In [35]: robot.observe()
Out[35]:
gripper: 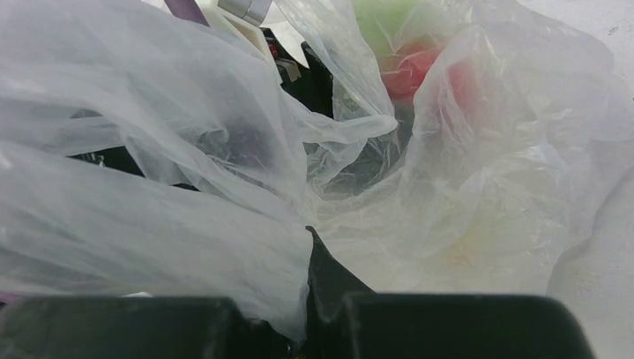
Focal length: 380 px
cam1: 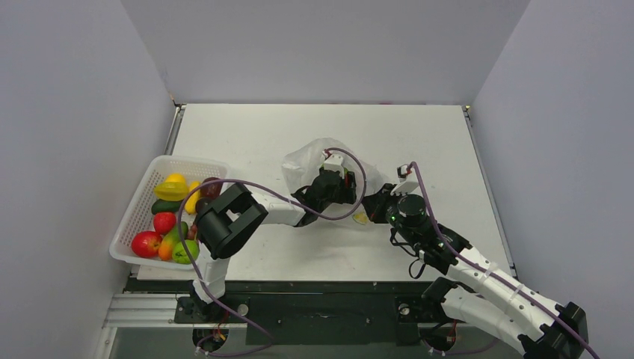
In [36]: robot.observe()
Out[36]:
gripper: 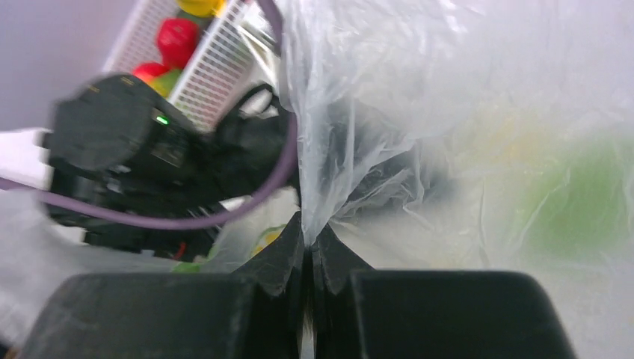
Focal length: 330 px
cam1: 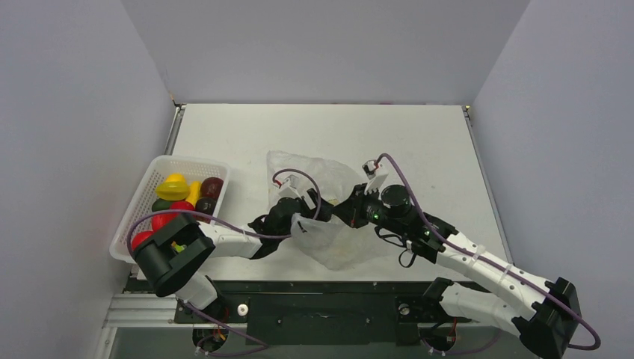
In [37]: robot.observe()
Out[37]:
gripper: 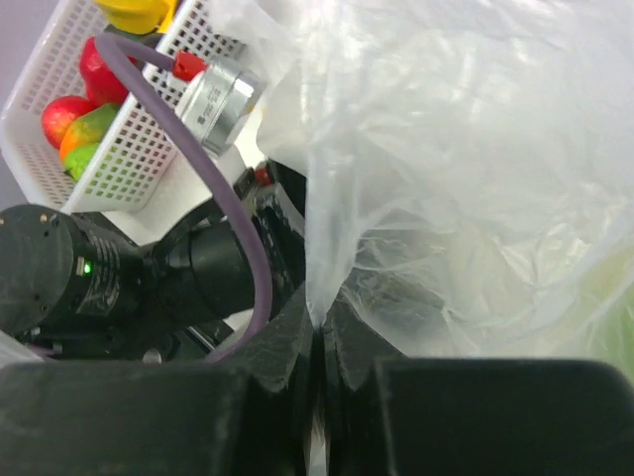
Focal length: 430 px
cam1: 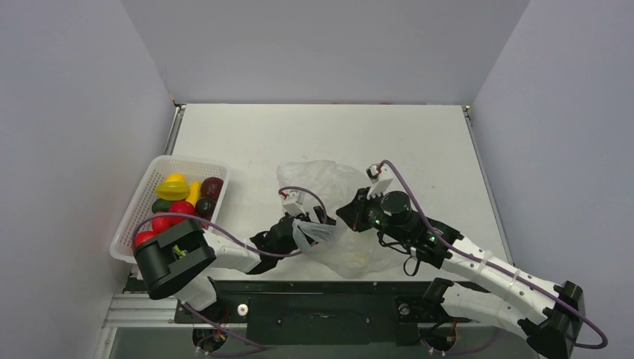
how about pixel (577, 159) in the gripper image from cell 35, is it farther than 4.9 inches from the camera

Yes.

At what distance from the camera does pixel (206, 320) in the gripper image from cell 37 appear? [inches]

9.7

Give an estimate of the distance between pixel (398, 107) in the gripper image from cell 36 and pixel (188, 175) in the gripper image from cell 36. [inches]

8.0

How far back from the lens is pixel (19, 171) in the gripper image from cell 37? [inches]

20.2

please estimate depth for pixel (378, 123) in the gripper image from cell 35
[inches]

9.2

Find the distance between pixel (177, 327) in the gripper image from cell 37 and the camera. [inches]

9.8

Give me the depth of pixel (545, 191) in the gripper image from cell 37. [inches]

10.8

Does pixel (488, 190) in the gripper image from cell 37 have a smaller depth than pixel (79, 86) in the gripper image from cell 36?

Yes.

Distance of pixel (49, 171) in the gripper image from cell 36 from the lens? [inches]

8.9

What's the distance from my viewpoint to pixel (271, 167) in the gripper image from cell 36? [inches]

8.7

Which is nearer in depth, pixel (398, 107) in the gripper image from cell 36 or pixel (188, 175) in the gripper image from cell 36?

pixel (188, 175) in the gripper image from cell 36

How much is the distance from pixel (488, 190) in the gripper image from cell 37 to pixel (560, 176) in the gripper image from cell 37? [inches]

1.9

